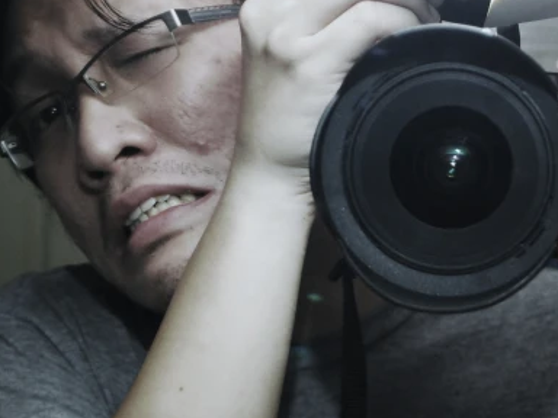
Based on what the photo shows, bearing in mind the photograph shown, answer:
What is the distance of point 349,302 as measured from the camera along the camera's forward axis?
0.52 metres

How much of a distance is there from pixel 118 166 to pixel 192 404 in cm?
23

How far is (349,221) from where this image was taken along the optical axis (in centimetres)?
42

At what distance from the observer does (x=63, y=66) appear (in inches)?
25.5

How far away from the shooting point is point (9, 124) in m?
0.70

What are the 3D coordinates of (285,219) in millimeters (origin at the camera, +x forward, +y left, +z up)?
(435, -4, -6)

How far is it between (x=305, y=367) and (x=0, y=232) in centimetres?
78

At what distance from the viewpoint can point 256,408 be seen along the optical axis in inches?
17.1

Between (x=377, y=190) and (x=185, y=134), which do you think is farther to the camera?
(x=185, y=134)

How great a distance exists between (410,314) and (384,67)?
29 centimetres

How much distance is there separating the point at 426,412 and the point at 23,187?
819mm

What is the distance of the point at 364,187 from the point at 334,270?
71 mm

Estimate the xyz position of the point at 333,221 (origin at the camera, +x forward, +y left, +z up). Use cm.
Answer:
(41, -3, -1)

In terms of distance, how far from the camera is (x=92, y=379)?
0.65m

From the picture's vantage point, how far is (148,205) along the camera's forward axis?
595mm

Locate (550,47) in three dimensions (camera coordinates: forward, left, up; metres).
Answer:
(1.15, -0.38, 0.22)

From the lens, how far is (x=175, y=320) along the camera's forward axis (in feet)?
1.44

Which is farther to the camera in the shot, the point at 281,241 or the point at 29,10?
the point at 29,10

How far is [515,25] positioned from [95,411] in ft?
1.30

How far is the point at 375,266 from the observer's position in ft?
1.38
